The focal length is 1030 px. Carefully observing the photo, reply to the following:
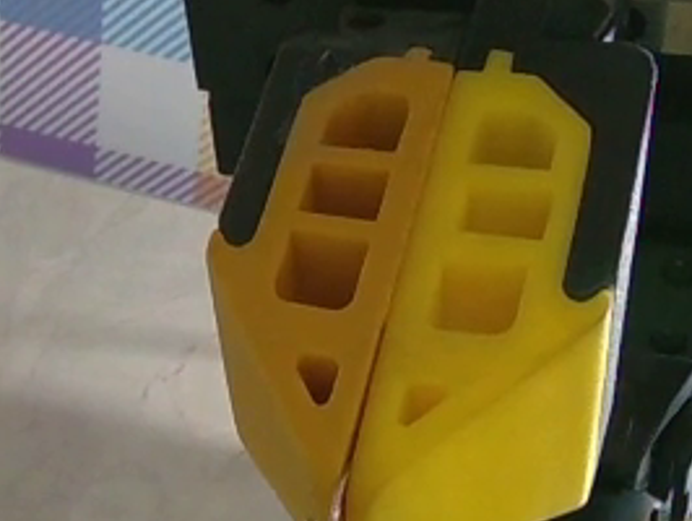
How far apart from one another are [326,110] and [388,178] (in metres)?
0.01

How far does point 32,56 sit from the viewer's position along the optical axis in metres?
0.82

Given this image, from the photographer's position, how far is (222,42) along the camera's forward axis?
16.7 cm

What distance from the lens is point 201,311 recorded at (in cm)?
63.9

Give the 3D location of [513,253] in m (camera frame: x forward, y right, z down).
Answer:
(0.119, 0.019, -0.001)

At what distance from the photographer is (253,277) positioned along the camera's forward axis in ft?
0.40

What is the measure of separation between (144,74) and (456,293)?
72.0 centimetres

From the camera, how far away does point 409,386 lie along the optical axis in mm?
111

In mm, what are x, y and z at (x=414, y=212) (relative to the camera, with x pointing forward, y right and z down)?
(123, 8, -6)

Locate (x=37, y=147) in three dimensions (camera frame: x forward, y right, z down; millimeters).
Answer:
(855, -261, -96)

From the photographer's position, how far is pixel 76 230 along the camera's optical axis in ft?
2.28

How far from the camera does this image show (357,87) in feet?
0.45

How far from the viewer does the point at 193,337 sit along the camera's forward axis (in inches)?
24.24

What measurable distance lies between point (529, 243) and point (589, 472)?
0.03m

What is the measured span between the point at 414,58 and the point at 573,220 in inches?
1.35

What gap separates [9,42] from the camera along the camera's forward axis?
816 mm

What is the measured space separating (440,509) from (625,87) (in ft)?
0.19
